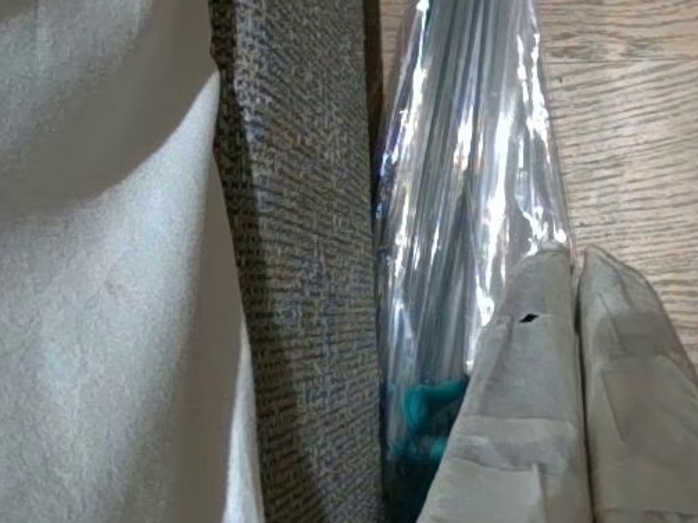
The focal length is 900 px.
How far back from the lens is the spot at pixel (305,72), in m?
The spot at pixel (305,72) is at a depth of 0.337 metres.
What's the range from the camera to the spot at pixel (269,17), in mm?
The depth of the spot at pixel (269,17) is 297 millimetres.
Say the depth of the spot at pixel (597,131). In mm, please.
From the lens, the spot at pixel (597,131) is about 551 millimetres away.
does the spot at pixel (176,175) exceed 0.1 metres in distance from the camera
yes
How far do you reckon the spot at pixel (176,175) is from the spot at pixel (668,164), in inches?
The vector from the spot at pixel (176,175) to the spot at pixel (668,164) has a length of 15.7 inches.
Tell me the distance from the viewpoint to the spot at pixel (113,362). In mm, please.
Relative to the camera, the spot at pixel (113,362) sits at a depth of 179 millimetres.
